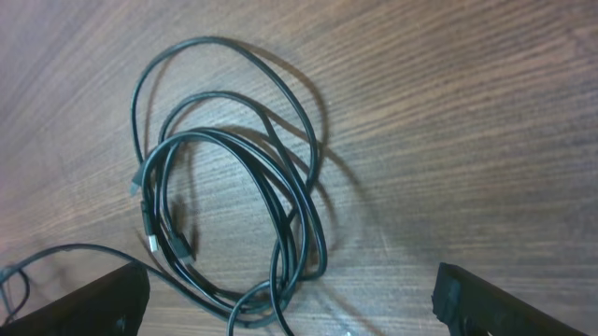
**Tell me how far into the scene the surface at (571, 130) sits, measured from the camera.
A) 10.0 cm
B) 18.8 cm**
A

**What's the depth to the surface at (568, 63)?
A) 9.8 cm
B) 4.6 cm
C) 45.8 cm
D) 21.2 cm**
A

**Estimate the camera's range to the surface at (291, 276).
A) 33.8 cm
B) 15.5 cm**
B

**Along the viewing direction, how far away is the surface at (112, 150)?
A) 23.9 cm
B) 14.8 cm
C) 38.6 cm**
A

